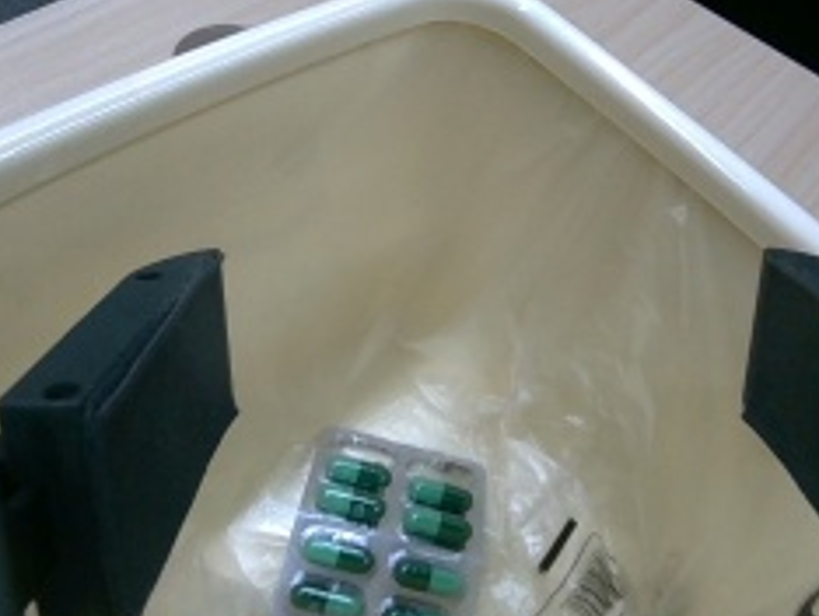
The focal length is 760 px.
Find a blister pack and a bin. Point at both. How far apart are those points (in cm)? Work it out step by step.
Blister pack: at (386, 551), depth ≈ 22.6 cm
Bin: at (481, 218), depth ≈ 22.3 cm
Gap in the image plane ≈ 10.3 cm
Depth gap = 22.6 - 22.3 = 0.3 cm
Distance = sqrt(gap in the image plane^2 + depth gap^2) = sqrt(10.3^2 + 0.3^2) = 10.3 cm
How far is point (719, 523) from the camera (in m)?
0.197
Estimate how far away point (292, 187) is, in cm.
20.0
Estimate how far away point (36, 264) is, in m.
0.152
